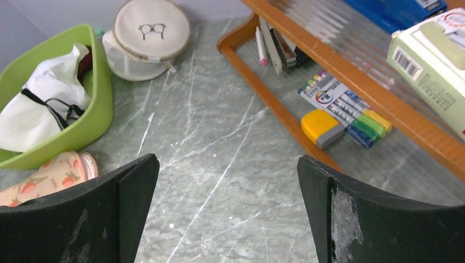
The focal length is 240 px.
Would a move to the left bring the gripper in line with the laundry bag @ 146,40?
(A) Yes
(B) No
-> (A)
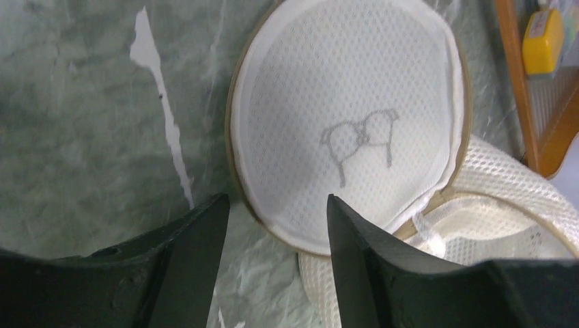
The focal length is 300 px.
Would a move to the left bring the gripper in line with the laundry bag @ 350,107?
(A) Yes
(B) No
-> (B)
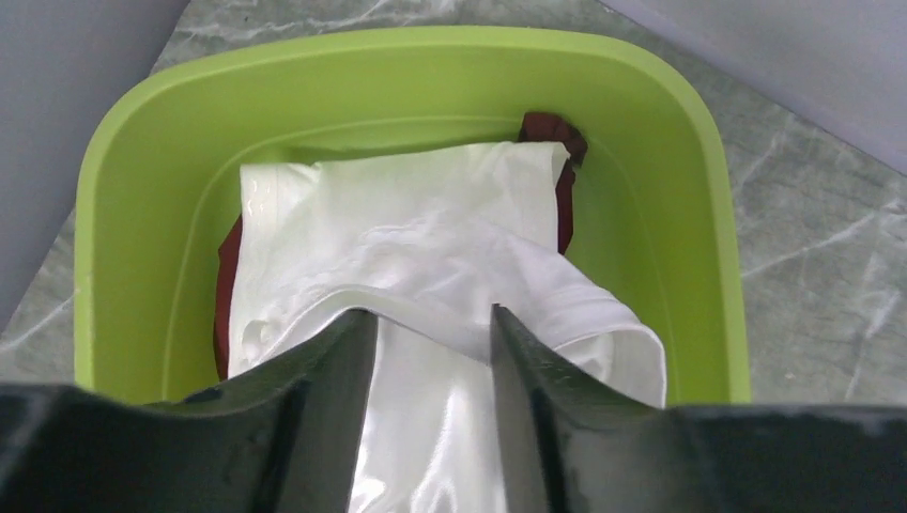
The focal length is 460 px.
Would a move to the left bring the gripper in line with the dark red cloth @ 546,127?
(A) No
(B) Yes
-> (A)
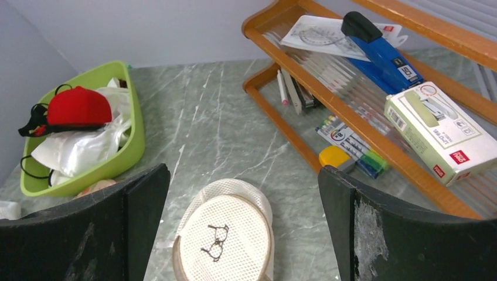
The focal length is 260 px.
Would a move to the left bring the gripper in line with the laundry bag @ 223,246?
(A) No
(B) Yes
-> (B)
